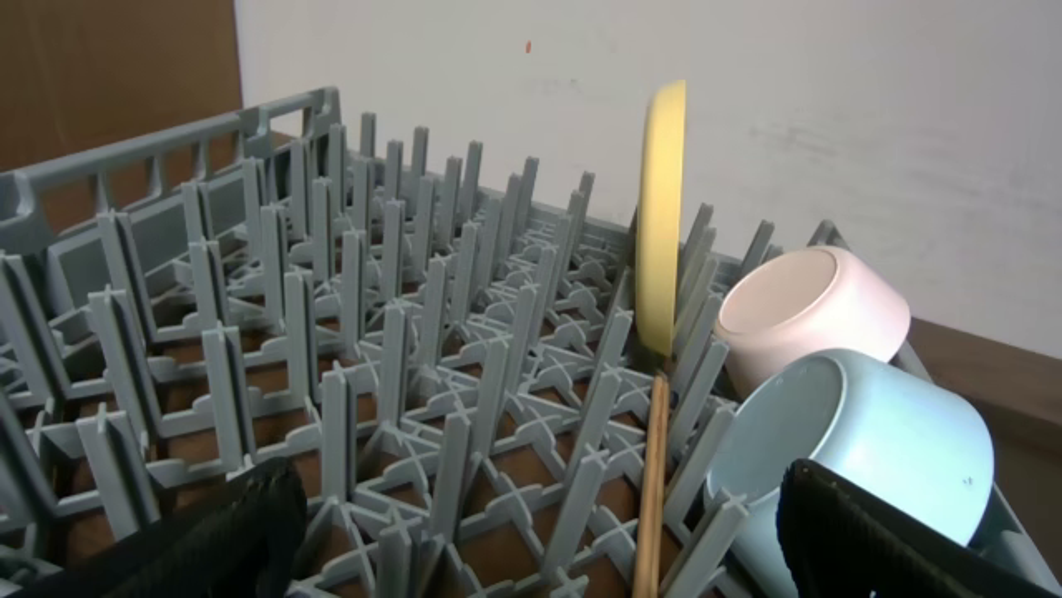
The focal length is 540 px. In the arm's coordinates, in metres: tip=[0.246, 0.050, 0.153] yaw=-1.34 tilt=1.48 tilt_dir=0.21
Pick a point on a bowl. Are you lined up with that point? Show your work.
Bowl: pixel (813, 304)
Spot straight below the gripper: below the picture
Offset right in the picture ≈ 0.173 m
Offset up in the picture ≈ 0.198 m
Picture right, in the arm's axes = (cos(yaw), sin(yaw)) = (cos(-1.34), sin(-1.34)) = (0.229, -0.973)
Picture up, in the arm's axes = (-sin(yaw), cos(yaw)) = (0.973, 0.229)
Move = offset right × picture right + offset up × picture up = 0.173 × (0.229, -0.973) + 0.198 × (0.973, 0.229) = (0.232, -0.123) m
New position = tip + move = (0.246, 0.050) + (0.232, -0.123) = (0.478, -0.073) m
Distance to move = √(0.232² + (-0.123)²) = 0.263 m
Lined up (within 0.02 m)? 0.263 ≥ 0.02, so no
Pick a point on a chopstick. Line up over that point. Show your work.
Chopstick: pixel (647, 565)
Spot straight below the gripper: below the picture
Offset right in the picture ≈ 0.079 m
Offset up in the picture ≈ 0.079 m
Picture right, in the arm's axes = (cos(yaw), sin(yaw)) = (cos(-1.34), sin(-1.34)) = (0.229, -0.973)
Picture up, in the arm's axes = (-sin(yaw), cos(yaw)) = (0.973, 0.229)
Move = offset right × picture right + offset up × picture up = 0.079 × (0.229, -0.973) + 0.079 × (0.973, 0.229) = (0.095, -0.059) m
New position = tip + move = (0.246, 0.050) + (0.095, -0.059) = (0.341, -0.009) m
Distance to move = √(0.095² + (-0.059)²) = 0.112 m
Already lined up (within 0.02 m)? 0.112 ≥ 0.02, so no
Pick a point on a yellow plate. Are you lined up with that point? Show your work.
Yellow plate: pixel (666, 123)
Spot straight below the gripper: below the picture
Offset right in the picture ≈ 0.067 m
Offset up in the picture ≈ 0.233 m
Picture right, in the arm's axes = (cos(yaw), sin(yaw)) = (cos(-1.34), sin(-1.34)) = (0.229, -0.973)
Picture up, in the arm's axes = (-sin(yaw), cos(yaw)) = (0.973, 0.229)
Move = offset right × picture right + offset up × picture up = 0.067 × (0.229, -0.973) + 0.233 × (0.973, 0.229) = (0.242, -0.012) m
New position = tip + move = (0.246, 0.050) + (0.242, -0.012) = (0.488, 0.038) m
Distance to move = √(0.242² + (-0.012)²) = 0.242 m
Lined up (within 0.02 m)? 0.242 ≥ 0.02, so no
